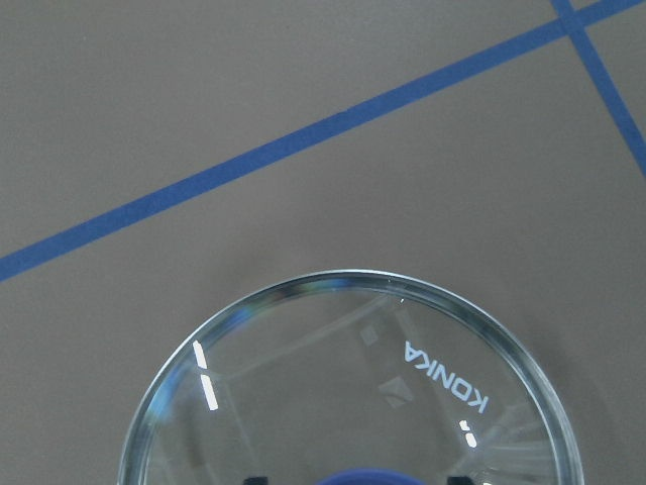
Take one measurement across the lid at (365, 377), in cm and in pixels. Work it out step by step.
Physical size: about 16.6 cm
Edge pixels: (156, 377), (544, 377)
Apparent size = 544 - 156 = 388 px
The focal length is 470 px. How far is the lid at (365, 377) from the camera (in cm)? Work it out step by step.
Distance from the camera = focal length * physical size / apparent size = 470 * 16.6 / 388 = 20.1 cm
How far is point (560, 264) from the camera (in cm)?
23.8
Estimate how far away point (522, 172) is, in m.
0.241
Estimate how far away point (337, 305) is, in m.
0.215
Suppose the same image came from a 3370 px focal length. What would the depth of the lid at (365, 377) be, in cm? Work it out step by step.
Distance from the camera = focal length * physical size / apparent size = 3370 * 16.6 / 388 = 144.2 cm
